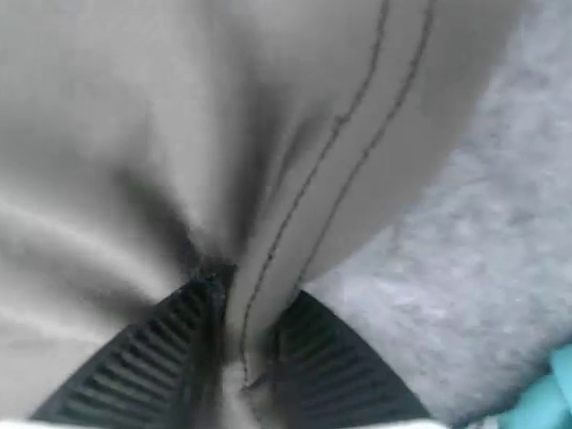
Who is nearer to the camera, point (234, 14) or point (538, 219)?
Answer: point (234, 14)
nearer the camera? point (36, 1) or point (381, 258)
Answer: point (36, 1)
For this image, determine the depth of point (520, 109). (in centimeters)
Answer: 9.4
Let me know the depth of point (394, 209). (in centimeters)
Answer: 10.3
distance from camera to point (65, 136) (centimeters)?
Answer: 9.9
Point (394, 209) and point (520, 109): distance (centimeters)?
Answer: 3.1
